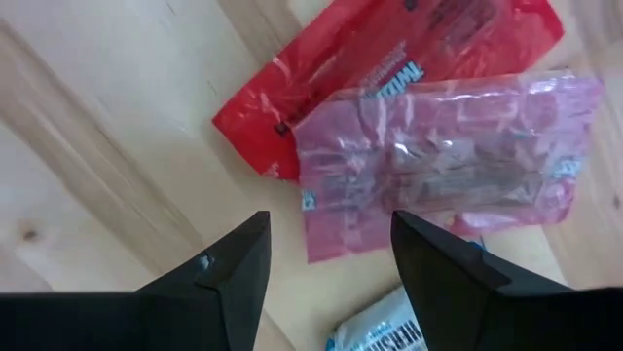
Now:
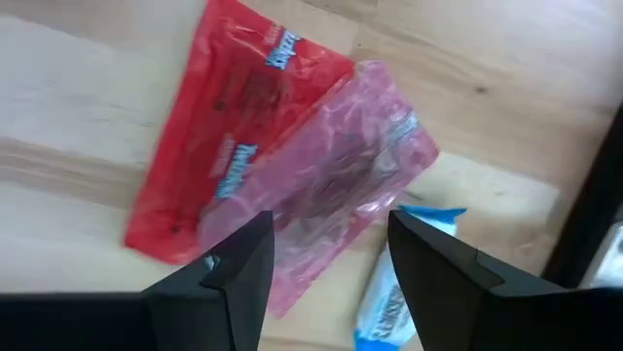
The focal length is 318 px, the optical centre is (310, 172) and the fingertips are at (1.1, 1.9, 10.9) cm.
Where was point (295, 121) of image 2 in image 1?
[474, 69]
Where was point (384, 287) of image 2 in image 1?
[391, 318]
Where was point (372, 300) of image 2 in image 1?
[372, 322]
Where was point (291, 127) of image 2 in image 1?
[466, 74]
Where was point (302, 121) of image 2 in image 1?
[477, 73]
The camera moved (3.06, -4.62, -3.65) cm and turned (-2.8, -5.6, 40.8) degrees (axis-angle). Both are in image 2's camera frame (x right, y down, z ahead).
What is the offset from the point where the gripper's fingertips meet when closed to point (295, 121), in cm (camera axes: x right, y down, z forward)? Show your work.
Match in image 1: (474, 69)
Lens distortion: small
With the camera's turn undone = (474, 69) rotated by (2.8, 5.6, -40.8) degrees = (395, -52)
Disparity in y = -52 - 121 = -173 px
Pixels from centre = -52 - 172 = -224 px
Depth = (focal length × move down - pixels from centre × move ahead) / disparity = (318 × (-4.62) - (-224) × (-3.65)) / (-173) = (-1469.16 - 817.6) / (-173) = -2286.76 / (-173) = 13.2 cm
Right of the camera = (x - centre x) × depth / focal length = (295 - 310) × 13.2 / 318 = -0.6 cm
Down from the camera = (y - centre y) × depth / focal length = (121 - 172) × 13.2 / 318 = -2.1 cm
From the fingertips = (right, down, depth) - fingertips = (-0.6, -2.1, 13.2) - (1.1, 1.9, 10.9) = (-1.7, -4.0, 2.3) cm
Between the fingers? no
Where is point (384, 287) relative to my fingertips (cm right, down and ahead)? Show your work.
Match in image 1: (391, 318)
Lens distortion: small
With the camera's turn undone = (391, 318) rotated by (2.8, 5.6, -40.8) degrees = (495, 206)
Disparity in x = 495 - 384 = 111 px
Pixels from centre = 495 - 310 = 185 px
Depth = (focal length × move right - pixels from centre × move ahead) / disparity = (318 × 3.06 - 185 × (-3.65)) / 111 = (973.08 - (-675.25)) / 111 = 1648.33 / 111 = 14.8 cm
Right of the camera = (x - centre x) × depth / focal length = (384 - 310) × 14.8 / 318 = 3.4 cm
Down from the camera = (y - centre y) × depth / focal length = (287 - 172) × 14.8 / 318 = 5.4 cm
From the fingertips = (right, down, depth) - fingertips = (3.4, 5.4, 14.8) - (1.1, 1.9, 10.9) = (2.3, 3.5, 3.9) cm
Between the fingers? no
